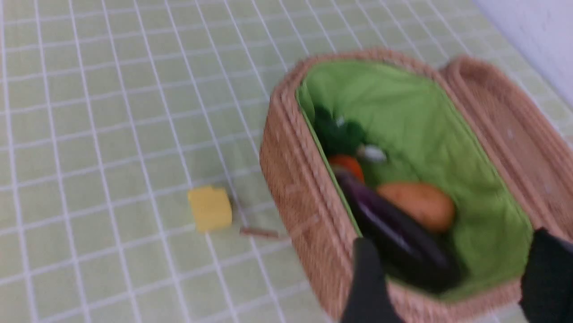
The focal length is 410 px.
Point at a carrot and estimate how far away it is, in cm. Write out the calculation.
Position in the image: (343, 160)
Edge pixels: (331, 155), (362, 172)
Apparent size = √((362 − 331)² + (172 − 155)²) = 35 px
Physical size ≈ 3.5 cm
Depth = focal length × physical size / apparent size = 410 × 3.5 / 35 = 41.0 cm
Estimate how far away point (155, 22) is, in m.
0.552
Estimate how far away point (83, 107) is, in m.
0.462
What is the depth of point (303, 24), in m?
0.592
